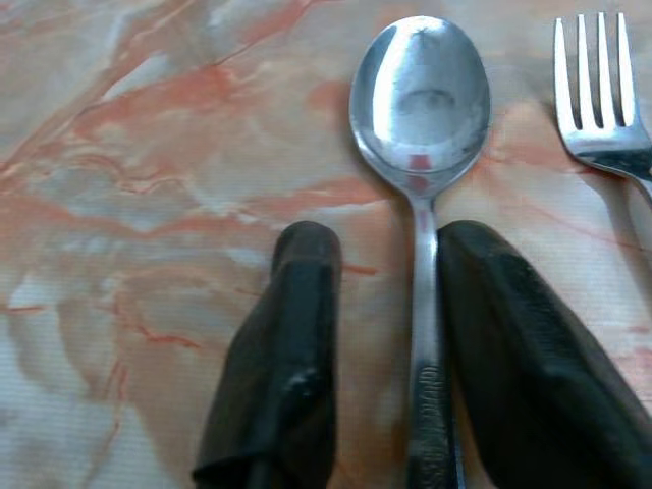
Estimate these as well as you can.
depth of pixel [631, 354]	9.0cm
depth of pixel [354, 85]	13.7cm
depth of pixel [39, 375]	10.1cm
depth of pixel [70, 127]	14.6cm
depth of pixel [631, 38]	14.1cm
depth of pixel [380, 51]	13.7cm
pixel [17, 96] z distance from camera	15.7cm
